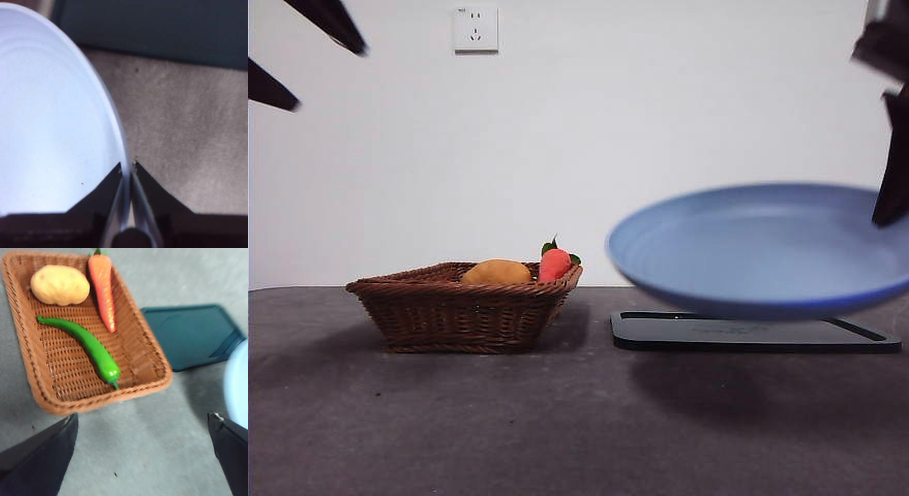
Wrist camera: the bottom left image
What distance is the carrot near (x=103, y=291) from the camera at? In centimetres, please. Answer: ~41.0 centimetres.
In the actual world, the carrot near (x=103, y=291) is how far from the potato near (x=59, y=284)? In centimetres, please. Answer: ~7.5 centimetres.
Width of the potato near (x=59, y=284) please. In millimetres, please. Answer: ~63 millimetres.
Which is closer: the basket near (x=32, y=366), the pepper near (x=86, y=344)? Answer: The basket.
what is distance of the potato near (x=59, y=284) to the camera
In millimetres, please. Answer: ~368 millimetres.
